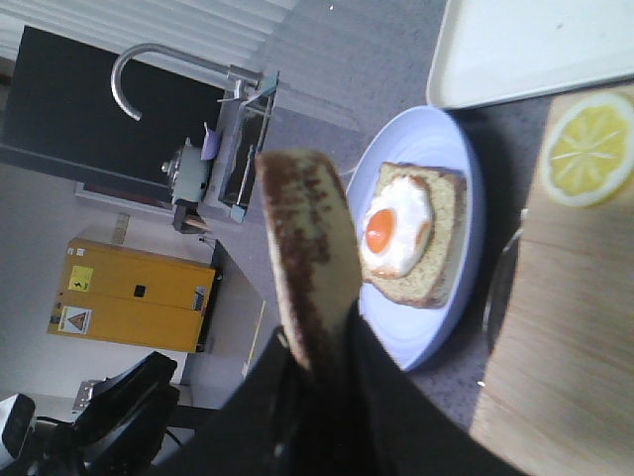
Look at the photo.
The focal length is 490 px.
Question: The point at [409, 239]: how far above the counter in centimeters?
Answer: 3.6 centimetres

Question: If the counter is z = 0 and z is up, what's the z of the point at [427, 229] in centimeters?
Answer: 3.2 centimetres

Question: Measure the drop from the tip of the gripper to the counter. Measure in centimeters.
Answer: 17.0 centimetres

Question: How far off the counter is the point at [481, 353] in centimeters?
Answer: 0.0 centimetres

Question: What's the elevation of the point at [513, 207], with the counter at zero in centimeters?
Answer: 0.0 centimetres

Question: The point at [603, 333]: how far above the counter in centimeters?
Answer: 1.7 centimetres

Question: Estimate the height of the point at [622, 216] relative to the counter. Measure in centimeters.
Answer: 1.7 centimetres

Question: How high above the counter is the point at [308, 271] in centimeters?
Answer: 18.3 centimetres

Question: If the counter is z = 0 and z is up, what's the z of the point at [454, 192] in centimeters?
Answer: 2.6 centimetres

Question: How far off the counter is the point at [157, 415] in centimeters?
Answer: 16.6 centimetres

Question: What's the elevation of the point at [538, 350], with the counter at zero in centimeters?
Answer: 1.7 centimetres

